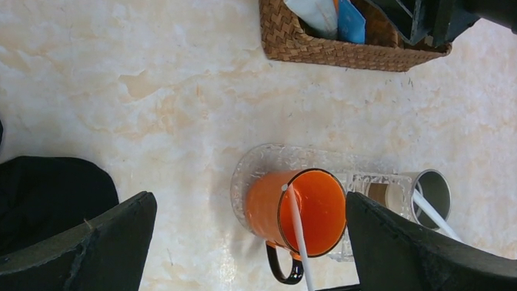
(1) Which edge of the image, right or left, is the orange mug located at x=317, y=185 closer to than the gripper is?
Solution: right
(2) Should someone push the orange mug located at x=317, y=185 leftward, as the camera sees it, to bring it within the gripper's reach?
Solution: yes
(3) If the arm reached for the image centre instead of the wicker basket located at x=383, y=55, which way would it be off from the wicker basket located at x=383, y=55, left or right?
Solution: left
